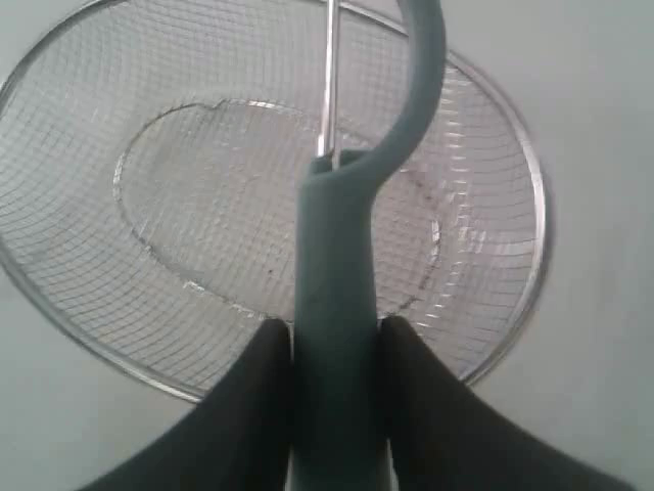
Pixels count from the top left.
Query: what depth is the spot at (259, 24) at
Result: Its depth is about 29.8 centimeters.
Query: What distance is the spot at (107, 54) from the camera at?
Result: That's 32.3 centimeters.
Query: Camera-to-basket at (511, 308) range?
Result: Looks like 20.9 centimeters.
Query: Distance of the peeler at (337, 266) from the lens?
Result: About 10.5 centimeters from the camera.
